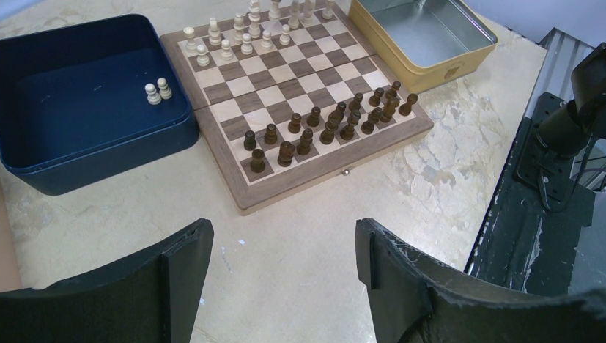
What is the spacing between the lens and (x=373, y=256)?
4.95 inches

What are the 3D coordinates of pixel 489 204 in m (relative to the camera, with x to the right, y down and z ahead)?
(0.251, 0.045, 0.419)

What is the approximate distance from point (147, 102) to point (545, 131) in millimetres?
558

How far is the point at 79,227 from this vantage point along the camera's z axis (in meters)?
0.33

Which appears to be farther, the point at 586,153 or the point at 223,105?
the point at 586,153

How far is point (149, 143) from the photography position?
13.63 inches

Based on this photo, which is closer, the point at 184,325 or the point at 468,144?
the point at 184,325

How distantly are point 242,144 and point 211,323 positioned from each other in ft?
0.64

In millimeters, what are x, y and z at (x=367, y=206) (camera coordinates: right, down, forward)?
(80, 43, 391)

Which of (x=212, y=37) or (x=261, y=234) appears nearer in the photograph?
(x=261, y=234)

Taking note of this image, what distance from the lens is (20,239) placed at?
31.9cm

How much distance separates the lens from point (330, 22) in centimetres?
50.4

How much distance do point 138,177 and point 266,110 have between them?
172 millimetres

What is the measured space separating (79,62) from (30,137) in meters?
0.12

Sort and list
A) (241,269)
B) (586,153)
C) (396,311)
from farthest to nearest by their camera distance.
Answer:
(586,153)
(241,269)
(396,311)

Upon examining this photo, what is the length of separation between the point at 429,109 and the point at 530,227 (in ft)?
0.69

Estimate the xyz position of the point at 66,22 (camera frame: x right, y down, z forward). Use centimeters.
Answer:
(-34.9, -21.9, 46.1)

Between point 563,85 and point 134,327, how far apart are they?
0.71m

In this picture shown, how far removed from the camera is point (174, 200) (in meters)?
0.36

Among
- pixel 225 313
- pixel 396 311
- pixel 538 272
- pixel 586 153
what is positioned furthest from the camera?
pixel 586 153

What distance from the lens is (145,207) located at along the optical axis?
352mm

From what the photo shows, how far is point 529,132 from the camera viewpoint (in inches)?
18.66

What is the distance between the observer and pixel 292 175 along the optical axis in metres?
0.37
